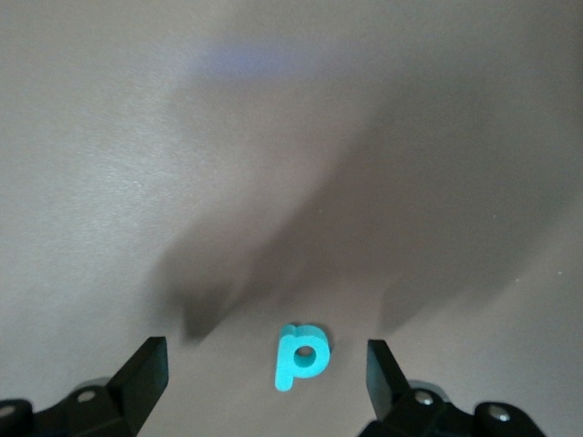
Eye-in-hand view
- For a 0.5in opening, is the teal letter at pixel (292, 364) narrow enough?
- no
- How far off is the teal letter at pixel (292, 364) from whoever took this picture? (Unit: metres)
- Around 0.164m.
